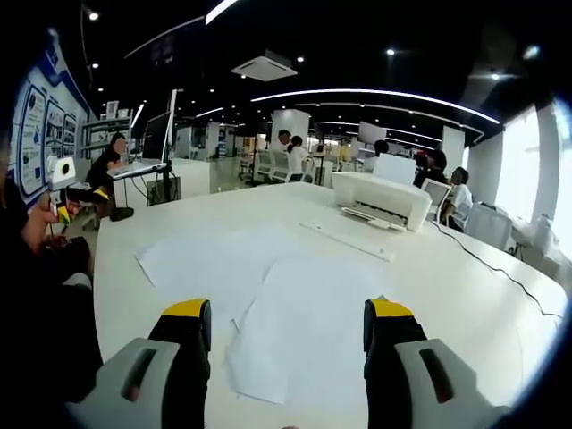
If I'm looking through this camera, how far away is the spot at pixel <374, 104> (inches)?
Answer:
The depth is 156.1 in.
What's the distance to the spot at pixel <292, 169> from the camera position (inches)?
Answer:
121.7 in.
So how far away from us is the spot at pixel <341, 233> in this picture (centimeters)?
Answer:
52.7 cm, roughly.
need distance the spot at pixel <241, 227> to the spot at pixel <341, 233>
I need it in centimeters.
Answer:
Estimated: 28.4 cm.
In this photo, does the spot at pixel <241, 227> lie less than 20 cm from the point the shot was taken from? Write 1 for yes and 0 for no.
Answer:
0
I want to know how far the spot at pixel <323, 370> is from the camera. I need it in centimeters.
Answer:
It's roughly 16.2 cm from the lens.
